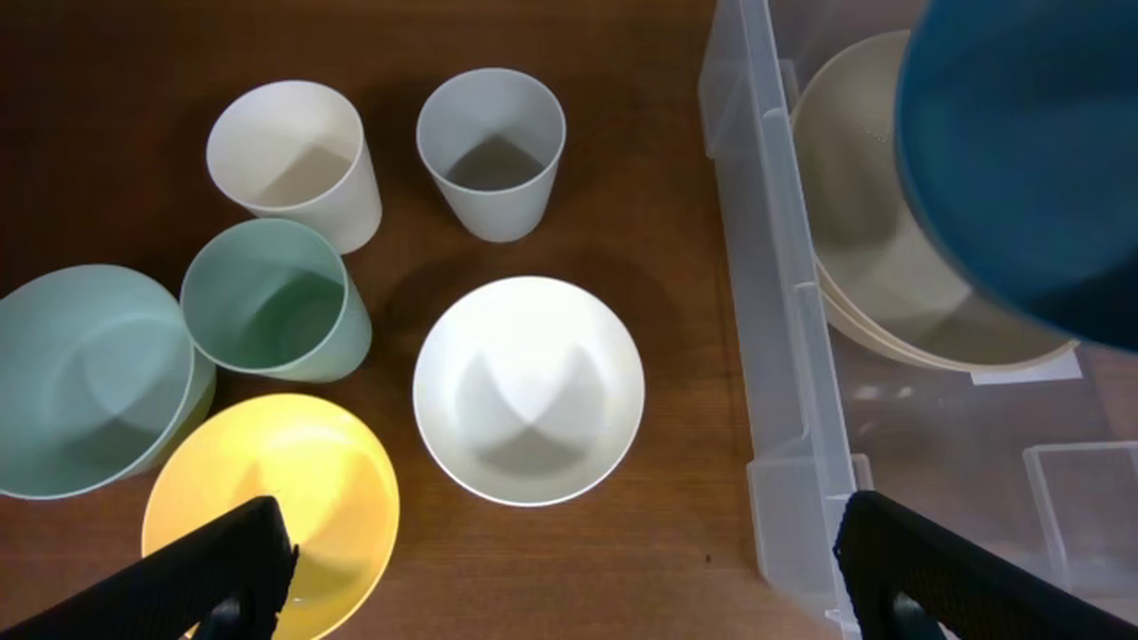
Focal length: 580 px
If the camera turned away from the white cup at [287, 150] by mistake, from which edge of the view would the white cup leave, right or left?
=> Left
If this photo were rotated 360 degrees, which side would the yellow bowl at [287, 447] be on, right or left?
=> Left
